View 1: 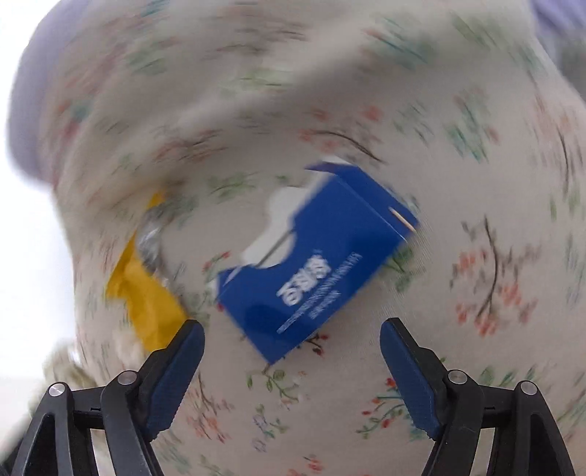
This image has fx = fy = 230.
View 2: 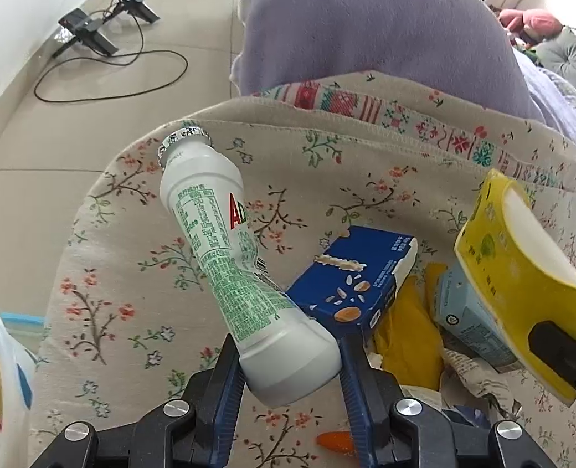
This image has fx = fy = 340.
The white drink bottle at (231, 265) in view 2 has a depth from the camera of 0.12 m.
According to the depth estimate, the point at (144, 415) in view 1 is 0.05 m from the camera.
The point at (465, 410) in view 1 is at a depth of 0.04 m.
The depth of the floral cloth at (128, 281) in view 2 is 0.21 m.
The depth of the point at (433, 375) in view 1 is 0.06 m.
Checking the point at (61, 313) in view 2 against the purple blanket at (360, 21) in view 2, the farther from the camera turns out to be the purple blanket at (360, 21) in view 2.
